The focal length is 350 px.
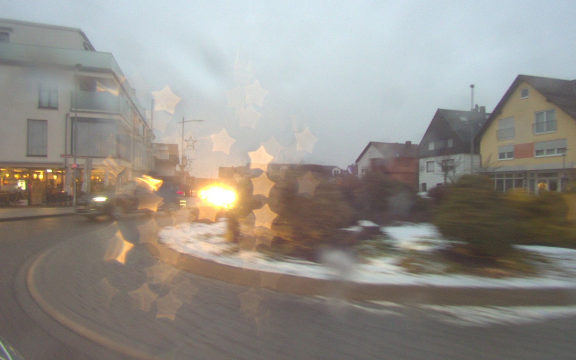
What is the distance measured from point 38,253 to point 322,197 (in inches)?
245

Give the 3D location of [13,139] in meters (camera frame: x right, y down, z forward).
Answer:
(-18.30, -2.61, 22.83)

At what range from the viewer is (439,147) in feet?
158

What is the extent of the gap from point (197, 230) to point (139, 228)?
3346 millimetres

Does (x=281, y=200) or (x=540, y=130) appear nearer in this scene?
(x=281, y=200)

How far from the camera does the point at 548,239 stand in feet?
19.0

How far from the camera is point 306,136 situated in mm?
6436

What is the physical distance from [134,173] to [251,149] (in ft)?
109

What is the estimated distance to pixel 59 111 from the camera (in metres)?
23.6

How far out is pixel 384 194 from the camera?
8.81 m

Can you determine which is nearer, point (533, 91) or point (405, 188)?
point (405, 188)

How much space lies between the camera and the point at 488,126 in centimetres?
3845

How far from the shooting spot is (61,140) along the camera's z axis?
2364 cm

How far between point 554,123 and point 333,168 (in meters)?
31.1

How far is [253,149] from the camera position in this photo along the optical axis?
677cm

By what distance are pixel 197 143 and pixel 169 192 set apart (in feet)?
69.7

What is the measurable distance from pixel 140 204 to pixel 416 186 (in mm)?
11145

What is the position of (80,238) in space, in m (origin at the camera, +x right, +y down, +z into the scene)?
(-5.60, 1.53, 9.31)

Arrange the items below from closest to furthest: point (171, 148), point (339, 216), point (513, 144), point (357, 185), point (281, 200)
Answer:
point (281, 200), point (339, 216), point (357, 185), point (513, 144), point (171, 148)

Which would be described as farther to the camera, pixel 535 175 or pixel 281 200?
pixel 535 175

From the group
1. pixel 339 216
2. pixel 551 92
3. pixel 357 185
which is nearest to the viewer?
pixel 339 216

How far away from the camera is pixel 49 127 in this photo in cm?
2345

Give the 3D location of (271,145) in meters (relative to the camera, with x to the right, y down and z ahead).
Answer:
(-0.31, -0.63, 6.60)
